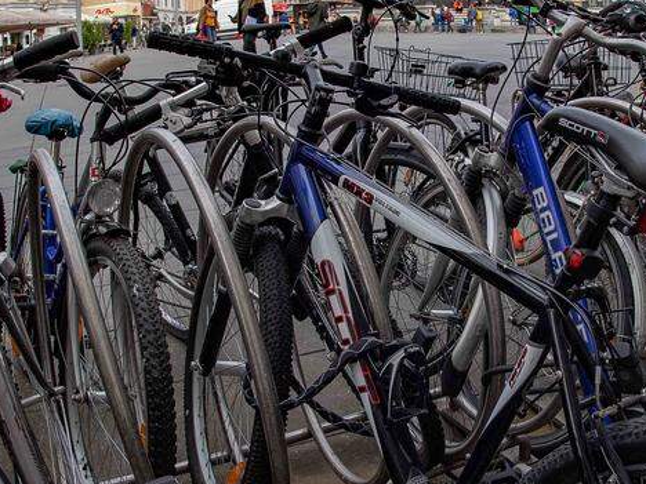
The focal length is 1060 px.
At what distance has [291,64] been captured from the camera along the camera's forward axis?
9.28 feet

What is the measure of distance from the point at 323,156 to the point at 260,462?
734mm

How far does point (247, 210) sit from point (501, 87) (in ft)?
4.89

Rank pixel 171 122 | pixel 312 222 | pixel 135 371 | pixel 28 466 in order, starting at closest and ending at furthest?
1. pixel 28 466
2. pixel 312 222
3. pixel 135 371
4. pixel 171 122

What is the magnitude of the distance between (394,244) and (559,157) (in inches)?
38.7

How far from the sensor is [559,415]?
3.28 m

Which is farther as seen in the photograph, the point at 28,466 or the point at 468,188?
the point at 468,188

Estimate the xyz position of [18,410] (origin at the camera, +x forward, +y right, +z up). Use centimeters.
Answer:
(199, -55, -31)

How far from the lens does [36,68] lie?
2638 mm

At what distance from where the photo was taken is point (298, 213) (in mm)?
2567

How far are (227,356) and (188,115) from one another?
1103 mm

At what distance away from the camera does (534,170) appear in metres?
2.55

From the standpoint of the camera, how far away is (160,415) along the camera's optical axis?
245 centimetres

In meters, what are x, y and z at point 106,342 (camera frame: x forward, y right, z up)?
(2.33, -0.46, -0.22)

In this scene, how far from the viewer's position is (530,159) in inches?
101

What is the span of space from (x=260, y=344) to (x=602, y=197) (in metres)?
0.81

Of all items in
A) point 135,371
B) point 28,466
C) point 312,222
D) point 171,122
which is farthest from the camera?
point 171,122

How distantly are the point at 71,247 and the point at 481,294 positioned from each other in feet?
3.38

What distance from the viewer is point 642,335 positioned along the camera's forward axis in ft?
9.24

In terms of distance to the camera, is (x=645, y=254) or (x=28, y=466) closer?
(x=28, y=466)

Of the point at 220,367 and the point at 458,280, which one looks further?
the point at 458,280

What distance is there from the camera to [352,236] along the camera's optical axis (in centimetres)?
248

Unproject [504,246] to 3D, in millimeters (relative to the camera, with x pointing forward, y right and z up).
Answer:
(2992, 520, -12)
